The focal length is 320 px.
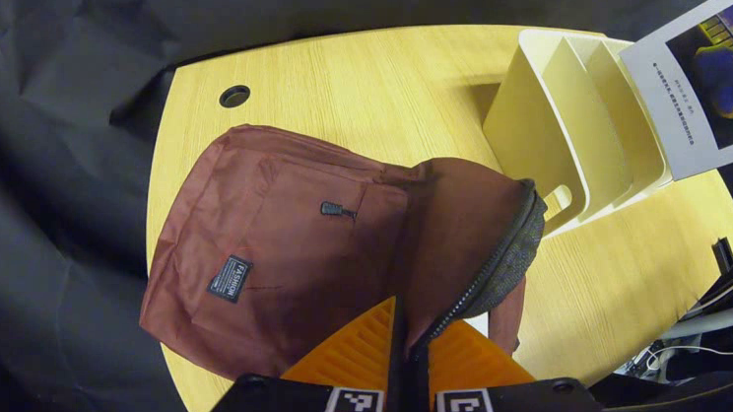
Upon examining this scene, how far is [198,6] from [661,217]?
3.132ft

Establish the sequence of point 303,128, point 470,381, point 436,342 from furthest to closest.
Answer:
point 303,128, point 436,342, point 470,381

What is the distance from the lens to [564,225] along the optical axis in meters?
0.31

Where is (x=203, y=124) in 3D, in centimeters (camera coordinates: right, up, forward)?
(-28.7, 15.1, 48.0)

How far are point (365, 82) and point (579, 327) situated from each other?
1.869ft

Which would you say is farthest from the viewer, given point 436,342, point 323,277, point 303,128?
point 303,128

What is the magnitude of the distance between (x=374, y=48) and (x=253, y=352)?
606 millimetres

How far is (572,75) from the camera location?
314mm

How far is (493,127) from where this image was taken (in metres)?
0.43

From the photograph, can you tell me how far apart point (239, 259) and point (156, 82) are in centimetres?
51.9

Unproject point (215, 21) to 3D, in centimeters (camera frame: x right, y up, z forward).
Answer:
(-28.6, 36.2, 42.7)

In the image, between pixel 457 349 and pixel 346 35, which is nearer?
pixel 457 349

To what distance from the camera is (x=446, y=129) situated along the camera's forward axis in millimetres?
474

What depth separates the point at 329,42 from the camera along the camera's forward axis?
0.57m

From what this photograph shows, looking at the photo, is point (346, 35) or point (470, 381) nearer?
point (470, 381)

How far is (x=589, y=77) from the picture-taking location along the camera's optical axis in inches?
11.28

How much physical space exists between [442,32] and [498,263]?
0.67 meters

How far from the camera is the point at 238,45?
51.6cm

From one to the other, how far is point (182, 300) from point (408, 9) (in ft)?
2.10

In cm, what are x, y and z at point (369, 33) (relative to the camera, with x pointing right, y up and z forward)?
(-0.2, 41.6, 58.0)

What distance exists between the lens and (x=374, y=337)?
11.1 cm

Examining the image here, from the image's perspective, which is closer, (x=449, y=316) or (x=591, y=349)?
(x=449, y=316)

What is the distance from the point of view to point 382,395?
0.230ft
